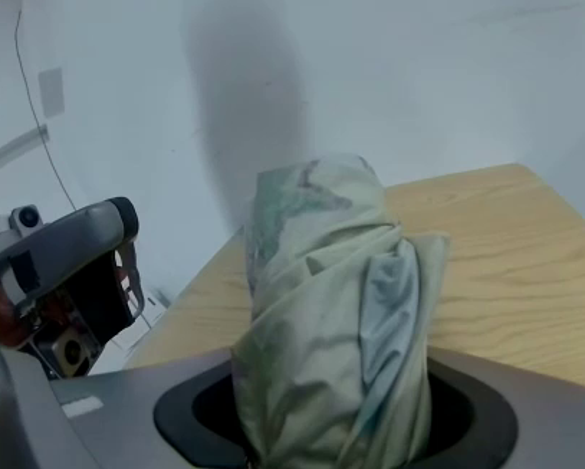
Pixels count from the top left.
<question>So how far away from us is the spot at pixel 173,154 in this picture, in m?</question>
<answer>0.529</answer>
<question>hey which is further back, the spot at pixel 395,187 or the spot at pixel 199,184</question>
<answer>spot at pixel 199,184</answer>
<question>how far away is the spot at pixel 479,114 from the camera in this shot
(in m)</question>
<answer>0.223</answer>
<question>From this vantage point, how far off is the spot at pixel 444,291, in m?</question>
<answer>0.148</answer>
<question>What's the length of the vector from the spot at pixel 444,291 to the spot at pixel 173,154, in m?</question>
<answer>0.635</answer>
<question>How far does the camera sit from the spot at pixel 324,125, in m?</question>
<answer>0.344</answer>
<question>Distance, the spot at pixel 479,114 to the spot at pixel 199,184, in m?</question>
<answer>0.616</answer>
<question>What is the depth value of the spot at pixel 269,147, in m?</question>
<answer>0.411</answer>
